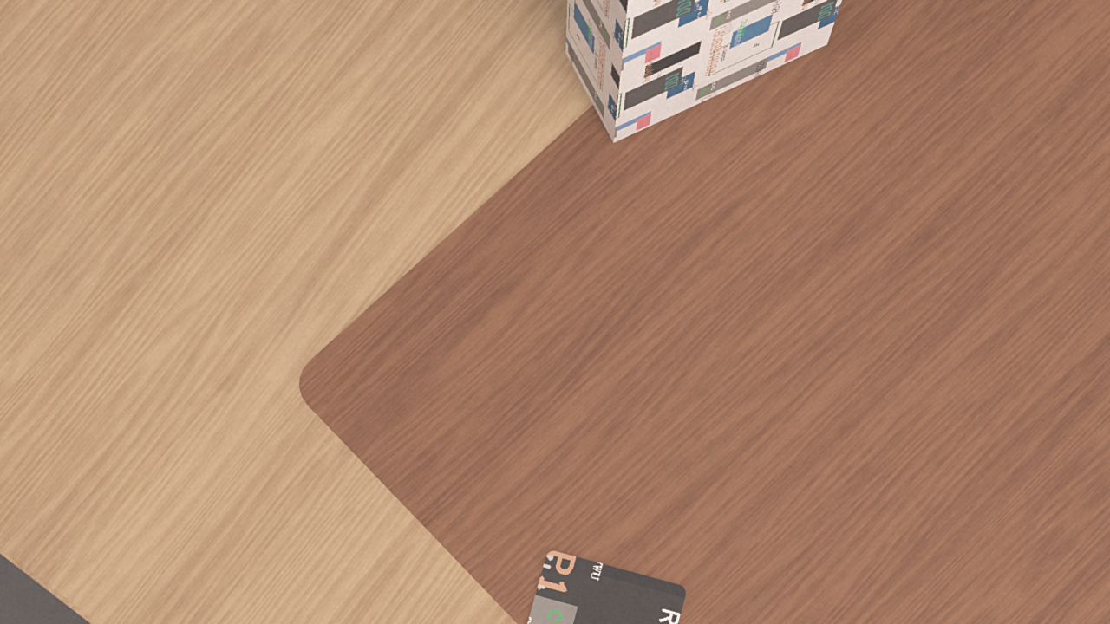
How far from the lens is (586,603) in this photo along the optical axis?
74.9cm

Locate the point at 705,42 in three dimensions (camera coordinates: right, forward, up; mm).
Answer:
(56, 746, 100)

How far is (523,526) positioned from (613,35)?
187mm

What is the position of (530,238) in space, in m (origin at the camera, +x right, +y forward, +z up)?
(-0.010, 0.790, 0.029)

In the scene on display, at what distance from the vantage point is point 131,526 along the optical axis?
0.757 metres

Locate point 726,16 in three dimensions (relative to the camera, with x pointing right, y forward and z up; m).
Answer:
(0.062, 0.730, 0.107)

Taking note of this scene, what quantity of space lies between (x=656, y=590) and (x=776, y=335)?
0.110 meters

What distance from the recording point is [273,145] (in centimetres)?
80.0

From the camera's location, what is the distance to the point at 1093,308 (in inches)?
30.85

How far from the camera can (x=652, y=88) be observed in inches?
30.09

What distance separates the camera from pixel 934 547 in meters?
0.757

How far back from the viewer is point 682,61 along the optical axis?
75.2 cm

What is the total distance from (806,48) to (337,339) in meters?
0.220

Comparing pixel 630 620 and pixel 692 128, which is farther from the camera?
pixel 692 128

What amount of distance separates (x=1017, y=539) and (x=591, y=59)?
243 millimetres

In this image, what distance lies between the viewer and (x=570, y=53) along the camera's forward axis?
80.3cm

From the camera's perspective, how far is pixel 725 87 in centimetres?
80.3

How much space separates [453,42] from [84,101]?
5.87 inches

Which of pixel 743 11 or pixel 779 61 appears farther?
pixel 779 61

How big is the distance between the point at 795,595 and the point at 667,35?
21.3 cm

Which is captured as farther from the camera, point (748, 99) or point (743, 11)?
point (748, 99)
